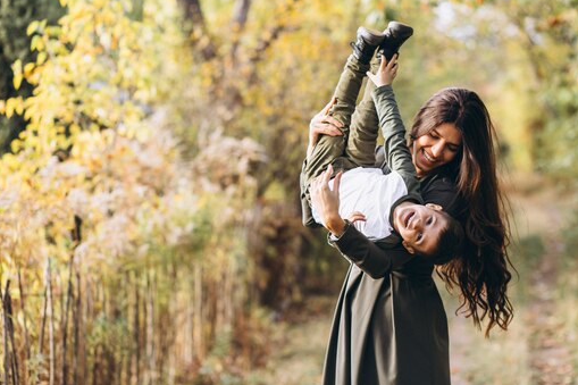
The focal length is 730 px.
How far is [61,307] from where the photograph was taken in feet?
13.0

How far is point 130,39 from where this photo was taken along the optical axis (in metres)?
4.78

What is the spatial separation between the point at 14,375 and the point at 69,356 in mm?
662

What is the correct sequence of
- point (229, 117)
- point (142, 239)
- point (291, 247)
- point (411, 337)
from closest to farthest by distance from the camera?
point (411, 337) → point (142, 239) → point (229, 117) → point (291, 247)

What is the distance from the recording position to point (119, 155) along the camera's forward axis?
5055 millimetres

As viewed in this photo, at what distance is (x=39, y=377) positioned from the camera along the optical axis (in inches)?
152

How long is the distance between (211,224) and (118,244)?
7.33 feet

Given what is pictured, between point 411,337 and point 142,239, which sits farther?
point 142,239

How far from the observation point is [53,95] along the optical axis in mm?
4137

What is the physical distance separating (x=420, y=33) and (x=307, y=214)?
980 centimetres

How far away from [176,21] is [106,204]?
493 centimetres

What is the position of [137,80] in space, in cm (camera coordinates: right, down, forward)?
(-102, -76, 494)

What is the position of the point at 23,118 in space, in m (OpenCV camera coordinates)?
(-1.60, -0.45, 4.45)

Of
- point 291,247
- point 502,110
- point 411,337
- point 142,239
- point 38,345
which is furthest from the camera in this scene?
point 502,110

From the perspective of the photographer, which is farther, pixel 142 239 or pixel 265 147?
pixel 265 147

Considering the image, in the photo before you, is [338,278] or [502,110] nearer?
[338,278]

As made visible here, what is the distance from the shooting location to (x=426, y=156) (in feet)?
9.51

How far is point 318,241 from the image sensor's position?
10095mm

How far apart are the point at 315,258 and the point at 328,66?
2.70m

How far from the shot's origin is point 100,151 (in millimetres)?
4874

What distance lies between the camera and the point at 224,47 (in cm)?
871

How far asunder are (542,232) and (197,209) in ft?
36.0

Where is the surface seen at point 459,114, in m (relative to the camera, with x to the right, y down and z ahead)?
(0.66, -0.30, 2.80)
